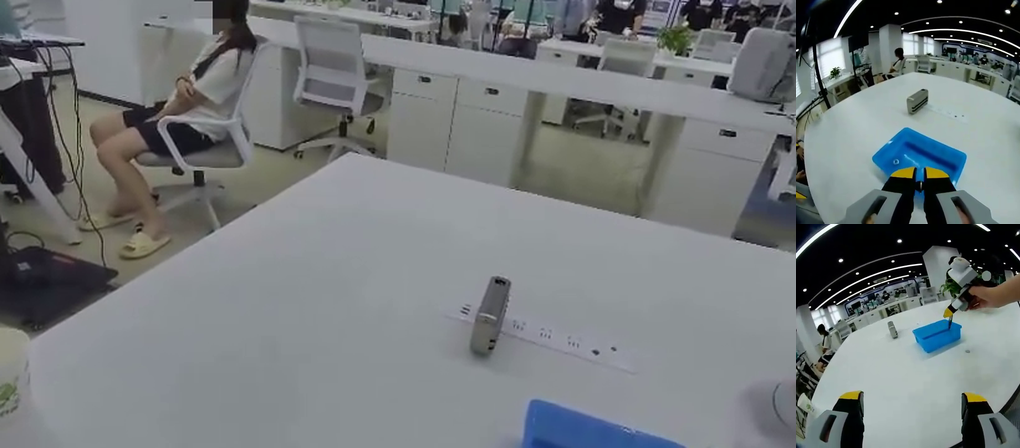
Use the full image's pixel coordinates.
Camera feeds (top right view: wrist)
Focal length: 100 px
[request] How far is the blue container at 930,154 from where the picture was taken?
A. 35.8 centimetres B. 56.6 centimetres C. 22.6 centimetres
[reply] C
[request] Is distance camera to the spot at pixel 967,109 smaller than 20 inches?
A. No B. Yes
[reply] B
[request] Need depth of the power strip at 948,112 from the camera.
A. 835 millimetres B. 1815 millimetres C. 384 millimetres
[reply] C
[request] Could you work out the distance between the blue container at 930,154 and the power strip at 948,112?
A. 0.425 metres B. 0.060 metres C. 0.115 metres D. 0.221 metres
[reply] D
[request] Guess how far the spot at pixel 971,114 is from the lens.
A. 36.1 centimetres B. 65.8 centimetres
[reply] A
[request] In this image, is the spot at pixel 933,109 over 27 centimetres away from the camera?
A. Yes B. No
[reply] A
